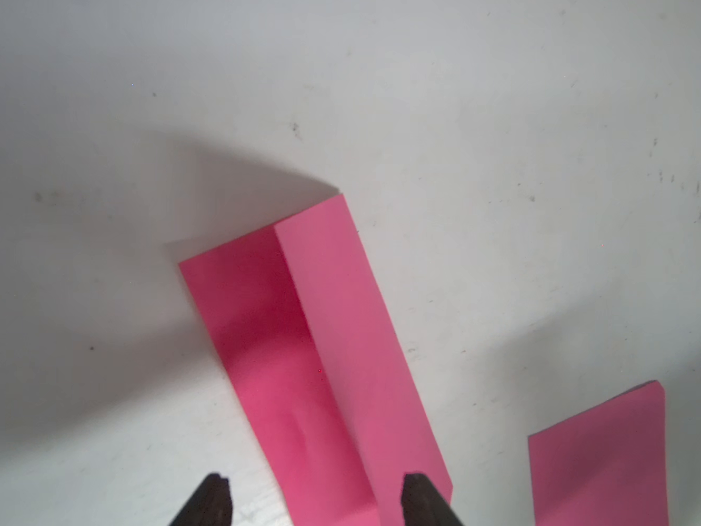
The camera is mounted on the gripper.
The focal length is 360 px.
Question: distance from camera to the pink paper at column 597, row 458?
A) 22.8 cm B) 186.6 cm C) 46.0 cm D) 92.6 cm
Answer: A) 22.8 cm

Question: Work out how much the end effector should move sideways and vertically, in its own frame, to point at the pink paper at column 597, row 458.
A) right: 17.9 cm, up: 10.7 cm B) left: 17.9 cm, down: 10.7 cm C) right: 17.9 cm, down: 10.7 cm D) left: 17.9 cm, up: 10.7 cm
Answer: C) right: 17.9 cm, down: 10.7 cm

